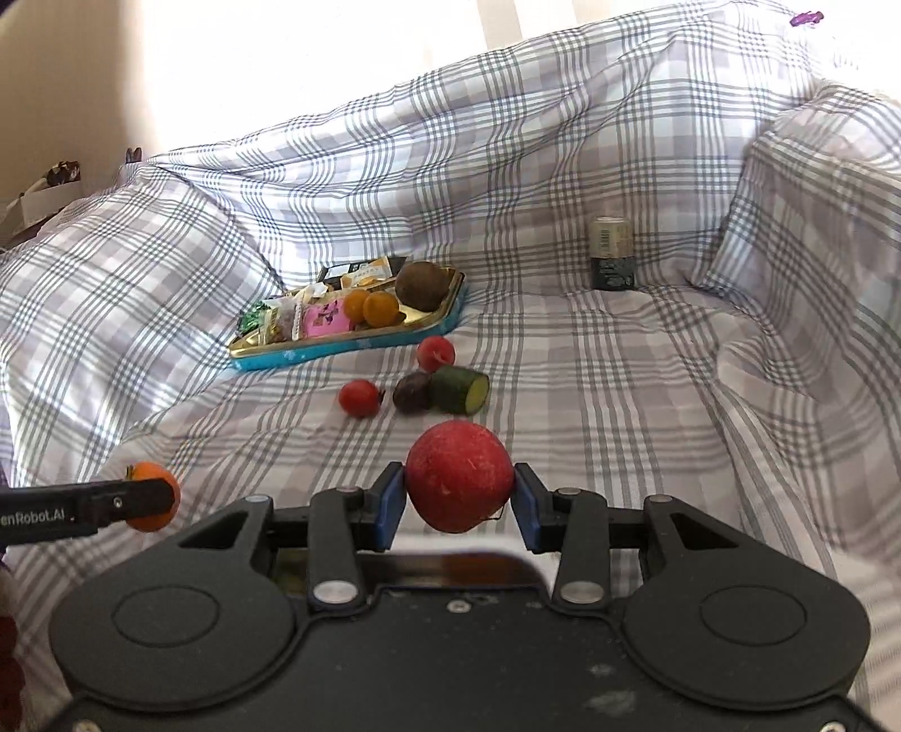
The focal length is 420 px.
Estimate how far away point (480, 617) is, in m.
0.05
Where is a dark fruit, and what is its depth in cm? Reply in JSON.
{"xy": [413, 393], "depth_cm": 34.1}
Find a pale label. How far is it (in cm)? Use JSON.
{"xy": [611, 254], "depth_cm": 47.8}
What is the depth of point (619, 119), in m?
0.42
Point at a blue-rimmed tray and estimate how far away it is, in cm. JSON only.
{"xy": [349, 347], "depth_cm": 45.3}
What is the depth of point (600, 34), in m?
0.39
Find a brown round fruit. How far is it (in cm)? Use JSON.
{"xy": [424, 288], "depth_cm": 47.3}
